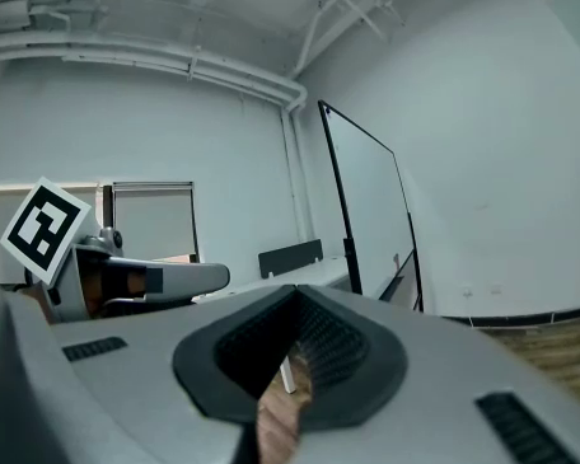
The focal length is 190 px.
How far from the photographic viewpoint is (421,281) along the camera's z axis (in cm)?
164.6

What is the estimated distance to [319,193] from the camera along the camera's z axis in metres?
2.433

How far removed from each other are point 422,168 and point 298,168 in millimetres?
1440

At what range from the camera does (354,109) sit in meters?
1.830

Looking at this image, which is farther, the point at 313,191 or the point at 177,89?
the point at 313,191

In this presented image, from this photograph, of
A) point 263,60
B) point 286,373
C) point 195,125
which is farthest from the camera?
point 263,60

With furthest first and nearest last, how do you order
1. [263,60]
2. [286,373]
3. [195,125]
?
[263,60], [195,125], [286,373]

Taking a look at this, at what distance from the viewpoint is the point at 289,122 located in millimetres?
2279

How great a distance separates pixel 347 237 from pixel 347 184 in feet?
0.654

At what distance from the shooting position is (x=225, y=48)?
5.406 ft

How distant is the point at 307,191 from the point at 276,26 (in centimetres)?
218.1

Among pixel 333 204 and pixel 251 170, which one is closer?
pixel 251 170

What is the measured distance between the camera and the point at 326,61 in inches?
75.77

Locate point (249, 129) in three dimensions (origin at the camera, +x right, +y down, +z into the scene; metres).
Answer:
(-0.481, -1.192, 2.011)

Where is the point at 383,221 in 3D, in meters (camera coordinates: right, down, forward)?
(0.499, -0.043, 0.971)

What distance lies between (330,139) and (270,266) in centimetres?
142.9

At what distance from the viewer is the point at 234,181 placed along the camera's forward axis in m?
1.928

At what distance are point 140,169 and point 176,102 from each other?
2.644 ft

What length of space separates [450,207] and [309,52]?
7.897 ft

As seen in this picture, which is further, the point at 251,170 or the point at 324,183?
the point at 324,183

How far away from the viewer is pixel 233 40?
5.221 ft

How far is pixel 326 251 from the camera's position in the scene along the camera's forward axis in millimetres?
2498

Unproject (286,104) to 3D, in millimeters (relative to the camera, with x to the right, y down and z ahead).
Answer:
(-48, -1644, 2151)
